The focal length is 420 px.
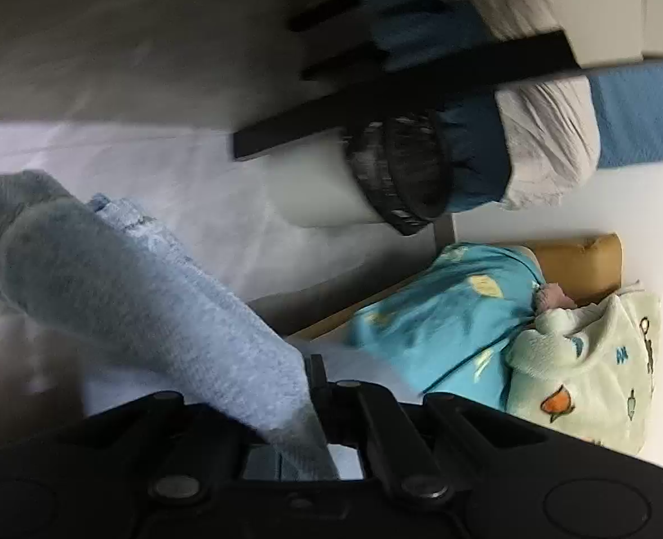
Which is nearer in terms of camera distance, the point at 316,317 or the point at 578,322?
the point at 578,322

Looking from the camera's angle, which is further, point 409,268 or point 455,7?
point 409,268

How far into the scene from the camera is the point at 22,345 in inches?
16.18

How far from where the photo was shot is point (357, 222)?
692mm

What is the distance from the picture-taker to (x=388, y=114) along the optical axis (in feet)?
1.602

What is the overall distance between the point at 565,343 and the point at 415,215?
285mm

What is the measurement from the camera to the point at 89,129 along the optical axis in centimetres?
48.2

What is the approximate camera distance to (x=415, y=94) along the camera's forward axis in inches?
17.70

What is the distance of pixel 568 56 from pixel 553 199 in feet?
1.023

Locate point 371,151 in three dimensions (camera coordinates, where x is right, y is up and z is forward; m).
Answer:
(0.056, 0.163, 0.565)

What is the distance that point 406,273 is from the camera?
1.091 m

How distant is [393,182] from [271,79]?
0.350 meters

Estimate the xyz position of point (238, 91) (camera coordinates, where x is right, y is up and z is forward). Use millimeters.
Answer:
(-159, 314, 680)

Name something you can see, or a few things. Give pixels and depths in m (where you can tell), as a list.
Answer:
- black liner (377, 182): 0.580 m
- blue-cushioned chair (653, 115)
- grey floor (67, 36): 0.439 m

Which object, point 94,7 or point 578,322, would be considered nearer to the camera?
point 94,7

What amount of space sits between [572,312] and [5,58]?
922mm

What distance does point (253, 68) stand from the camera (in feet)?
2.308

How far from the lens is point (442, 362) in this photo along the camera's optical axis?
44.1 cm
